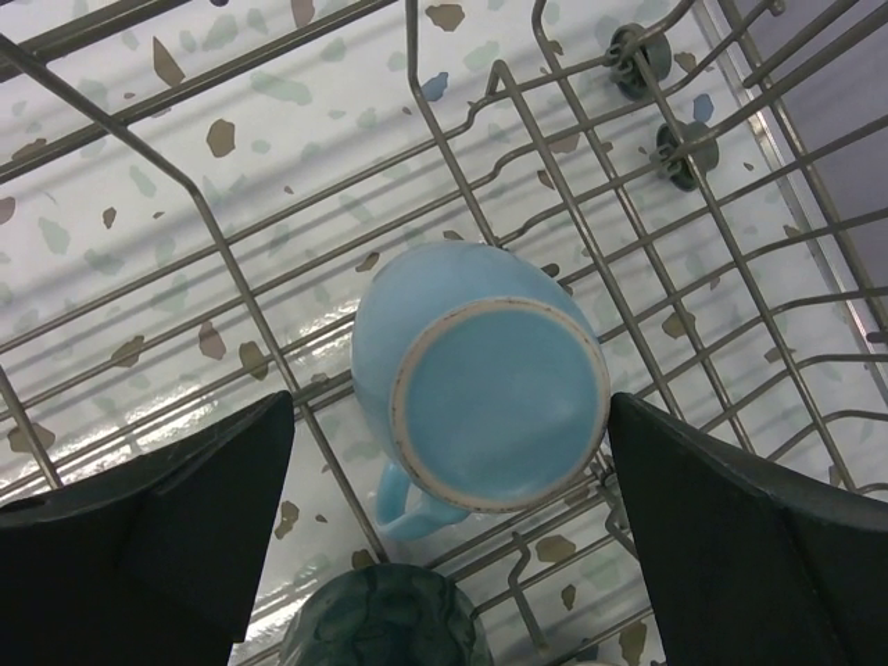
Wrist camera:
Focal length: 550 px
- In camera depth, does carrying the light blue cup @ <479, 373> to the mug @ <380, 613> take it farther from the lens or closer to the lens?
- farther
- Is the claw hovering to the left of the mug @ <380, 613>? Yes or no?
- no
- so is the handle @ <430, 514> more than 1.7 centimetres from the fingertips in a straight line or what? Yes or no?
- yes
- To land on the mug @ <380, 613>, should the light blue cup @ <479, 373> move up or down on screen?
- down
